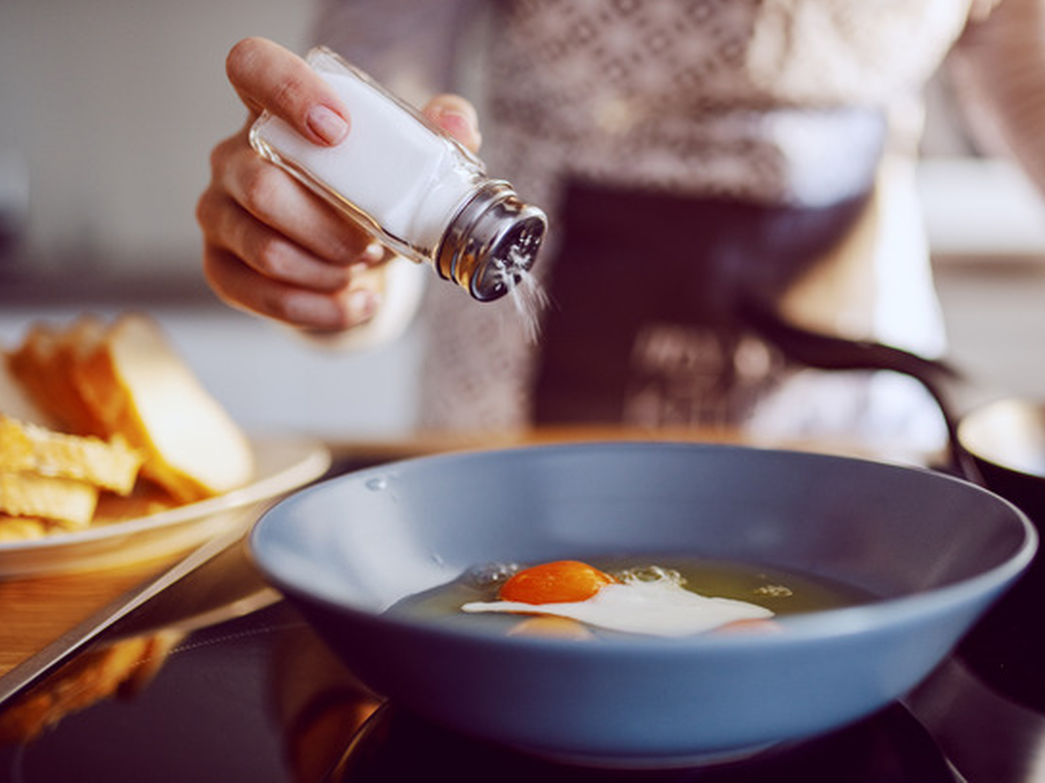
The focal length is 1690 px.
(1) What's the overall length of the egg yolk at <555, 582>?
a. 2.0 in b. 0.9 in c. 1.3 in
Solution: c
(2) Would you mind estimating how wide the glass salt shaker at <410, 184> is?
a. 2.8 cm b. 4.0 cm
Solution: b
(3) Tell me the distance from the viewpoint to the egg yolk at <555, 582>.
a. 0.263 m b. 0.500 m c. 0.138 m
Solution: b
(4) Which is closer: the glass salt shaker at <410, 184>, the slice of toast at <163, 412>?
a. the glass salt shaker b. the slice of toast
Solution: a
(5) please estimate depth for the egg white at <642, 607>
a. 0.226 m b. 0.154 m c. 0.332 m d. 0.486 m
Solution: d
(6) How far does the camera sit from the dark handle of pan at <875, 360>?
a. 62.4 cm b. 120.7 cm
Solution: a
